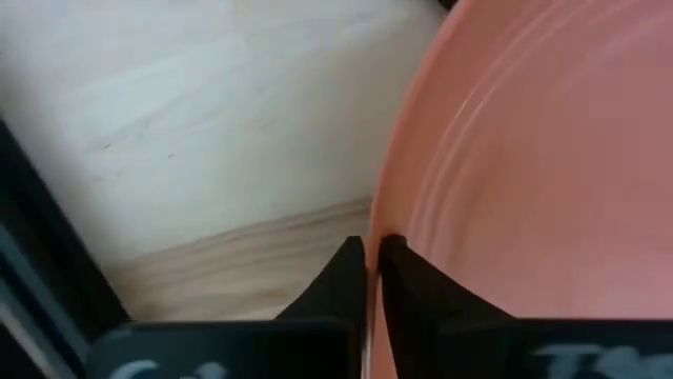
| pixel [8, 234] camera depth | 12.4 cm. |
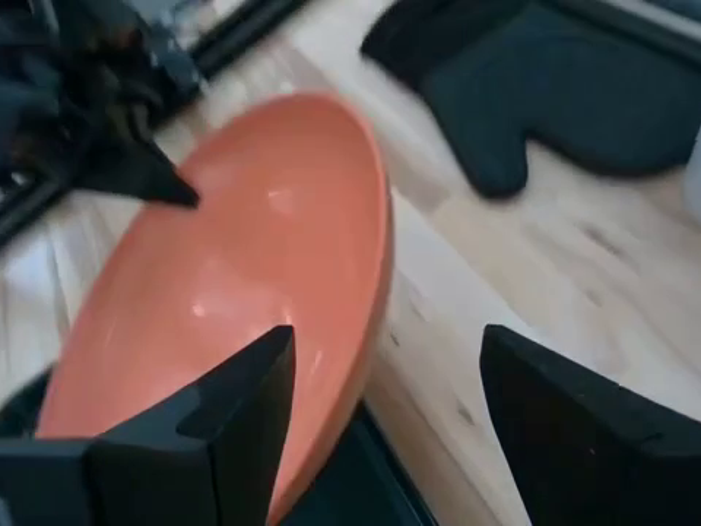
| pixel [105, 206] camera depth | 58.6 cm. |
